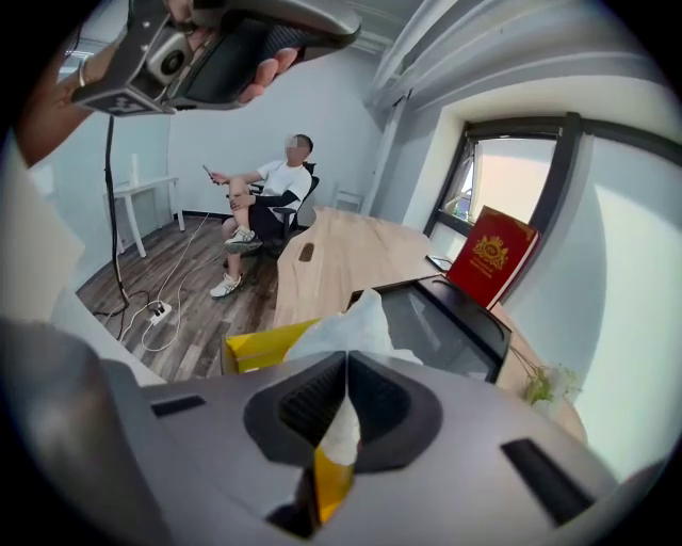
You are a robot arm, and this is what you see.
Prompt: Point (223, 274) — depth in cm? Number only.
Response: 121.4

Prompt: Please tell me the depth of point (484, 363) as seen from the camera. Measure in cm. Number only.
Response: 16.7

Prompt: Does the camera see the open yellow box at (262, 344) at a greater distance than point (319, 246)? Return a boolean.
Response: False

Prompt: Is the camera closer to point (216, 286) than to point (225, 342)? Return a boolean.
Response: False

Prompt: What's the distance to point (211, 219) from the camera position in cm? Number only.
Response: 204.3

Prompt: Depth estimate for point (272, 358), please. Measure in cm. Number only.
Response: 17.6

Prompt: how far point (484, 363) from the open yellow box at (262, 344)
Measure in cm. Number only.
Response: 29.8

